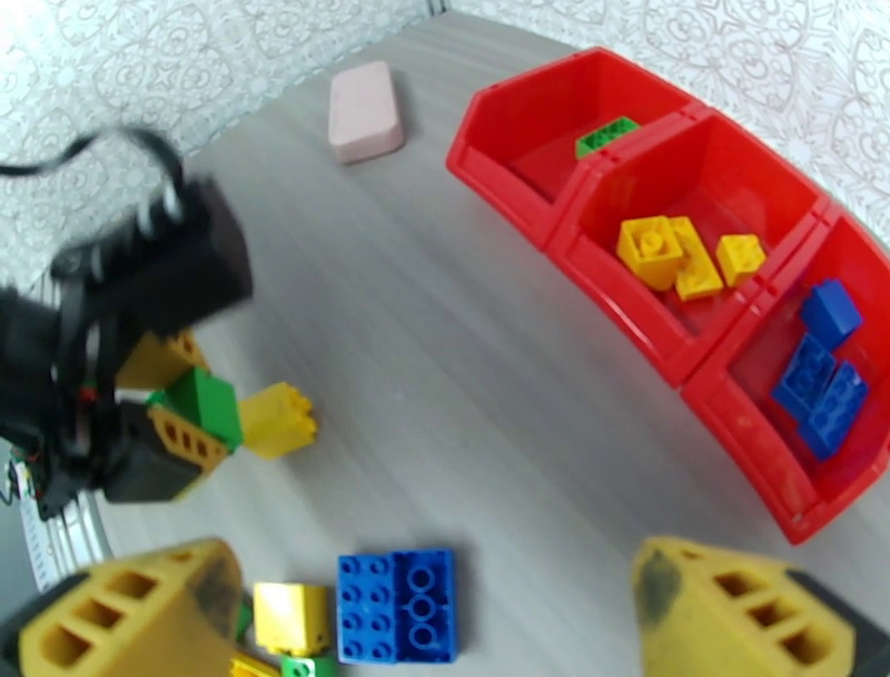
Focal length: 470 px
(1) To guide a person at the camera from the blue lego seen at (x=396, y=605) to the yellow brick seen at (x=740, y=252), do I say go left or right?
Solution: right
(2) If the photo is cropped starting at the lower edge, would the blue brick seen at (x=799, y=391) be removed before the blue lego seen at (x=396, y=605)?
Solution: no
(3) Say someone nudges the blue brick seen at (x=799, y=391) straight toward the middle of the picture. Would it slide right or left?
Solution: left
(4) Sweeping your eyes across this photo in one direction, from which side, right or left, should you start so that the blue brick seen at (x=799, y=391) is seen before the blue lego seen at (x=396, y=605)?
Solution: right
